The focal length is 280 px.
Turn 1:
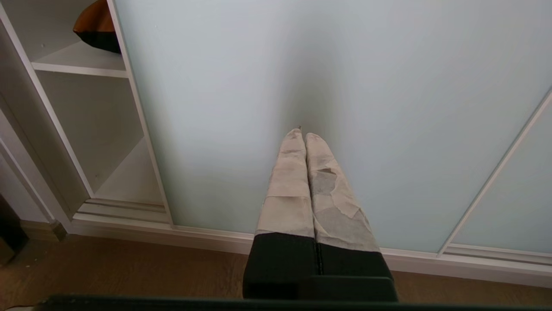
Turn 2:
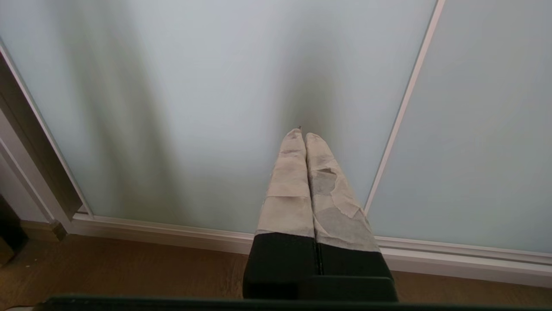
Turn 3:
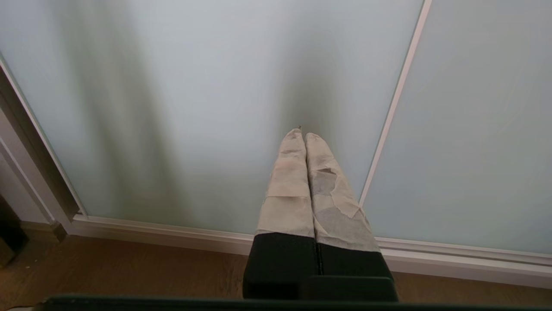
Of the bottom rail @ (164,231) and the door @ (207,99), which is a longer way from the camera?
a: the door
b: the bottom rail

b

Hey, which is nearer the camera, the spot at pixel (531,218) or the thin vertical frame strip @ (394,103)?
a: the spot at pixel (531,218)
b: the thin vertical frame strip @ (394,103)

b

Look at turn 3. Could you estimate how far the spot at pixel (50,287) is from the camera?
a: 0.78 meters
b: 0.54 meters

a

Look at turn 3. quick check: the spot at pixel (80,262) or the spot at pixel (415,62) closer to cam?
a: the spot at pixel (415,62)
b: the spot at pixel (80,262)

a

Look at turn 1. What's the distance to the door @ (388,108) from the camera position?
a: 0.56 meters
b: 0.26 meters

a

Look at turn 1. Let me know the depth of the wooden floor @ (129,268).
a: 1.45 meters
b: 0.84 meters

b

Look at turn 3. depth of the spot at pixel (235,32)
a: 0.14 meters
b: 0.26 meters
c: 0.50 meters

c

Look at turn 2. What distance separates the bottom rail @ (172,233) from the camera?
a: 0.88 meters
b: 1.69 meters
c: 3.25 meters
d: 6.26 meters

a

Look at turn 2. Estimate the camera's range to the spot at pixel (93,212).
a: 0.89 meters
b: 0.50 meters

a

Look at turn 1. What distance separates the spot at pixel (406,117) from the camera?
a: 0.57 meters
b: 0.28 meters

a

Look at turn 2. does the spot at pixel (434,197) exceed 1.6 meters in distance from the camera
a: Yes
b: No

b

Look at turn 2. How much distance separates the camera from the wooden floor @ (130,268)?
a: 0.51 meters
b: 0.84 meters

b

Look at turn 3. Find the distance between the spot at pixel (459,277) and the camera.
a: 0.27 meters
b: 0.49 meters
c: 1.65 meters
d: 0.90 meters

d

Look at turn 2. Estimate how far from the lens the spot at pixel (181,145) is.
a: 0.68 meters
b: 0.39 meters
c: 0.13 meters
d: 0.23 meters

a

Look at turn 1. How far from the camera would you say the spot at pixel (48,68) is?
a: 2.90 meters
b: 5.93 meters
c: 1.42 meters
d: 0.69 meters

d

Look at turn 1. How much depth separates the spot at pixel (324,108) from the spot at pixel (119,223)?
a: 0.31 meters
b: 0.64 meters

a

